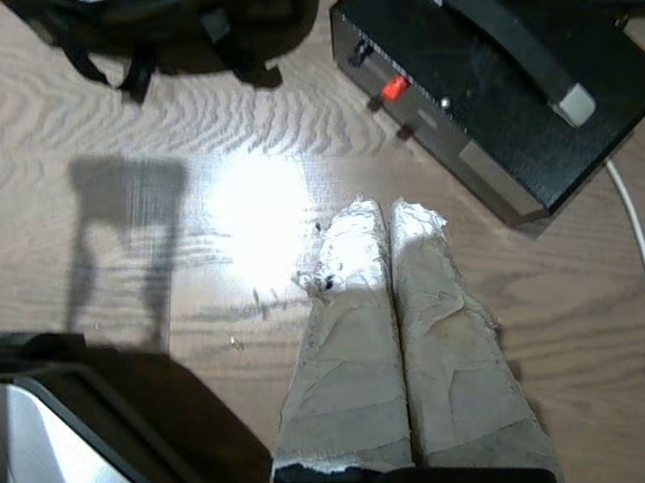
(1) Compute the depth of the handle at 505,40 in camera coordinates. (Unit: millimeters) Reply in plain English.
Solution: The z-distance from the camera to the handle at 505,40 is 452 mm.
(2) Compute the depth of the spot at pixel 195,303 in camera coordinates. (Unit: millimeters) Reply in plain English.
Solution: The z-distance from the camera to the spot at pixel 195,303 is 605 mm.
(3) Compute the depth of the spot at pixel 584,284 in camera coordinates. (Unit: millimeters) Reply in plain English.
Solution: The z-distance from the camera to the spot at pixel 584,284 is 586 mm.
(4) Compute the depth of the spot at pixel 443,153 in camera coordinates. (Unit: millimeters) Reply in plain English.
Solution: The z-distance from the camera to the spot at pixel 443,153 is 563 mm.
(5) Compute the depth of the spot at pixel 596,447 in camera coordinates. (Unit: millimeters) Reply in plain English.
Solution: The z-distance from the camera to the spot at pixel 596,447 is 578 mm.
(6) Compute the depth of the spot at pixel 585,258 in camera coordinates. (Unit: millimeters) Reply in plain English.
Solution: The z-distance from the camera to the spot at pixel 585,258 is 588 mm.
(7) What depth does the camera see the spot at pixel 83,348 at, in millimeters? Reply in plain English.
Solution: The range from the camera to the spot at pixel 83,348 is 608 mm.
